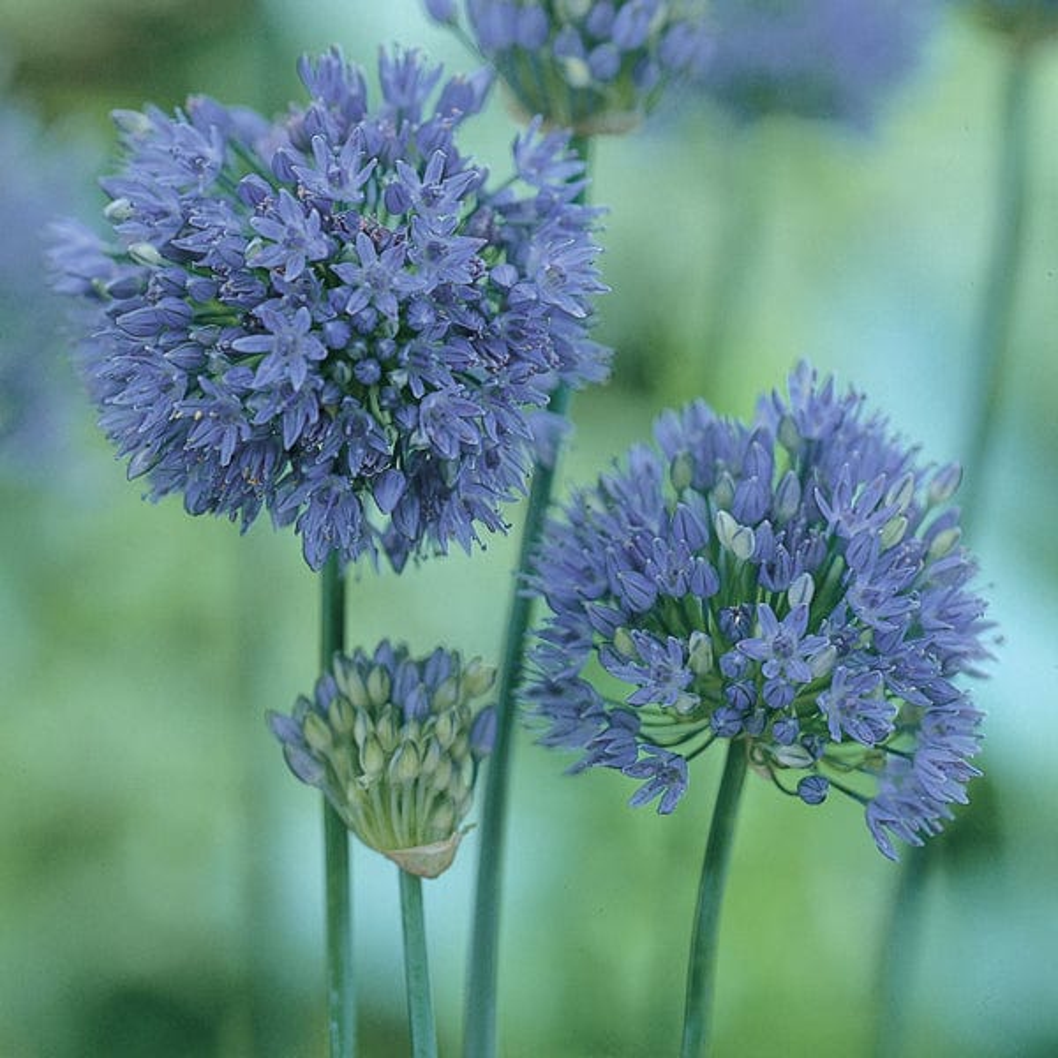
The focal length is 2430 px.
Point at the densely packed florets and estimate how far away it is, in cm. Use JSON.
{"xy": [335, 311], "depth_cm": 18.6}
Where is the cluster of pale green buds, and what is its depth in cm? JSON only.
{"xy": [395, 750], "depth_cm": 19.7}
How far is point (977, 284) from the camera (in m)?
0.29
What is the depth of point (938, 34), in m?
0.28
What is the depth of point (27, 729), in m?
0.29
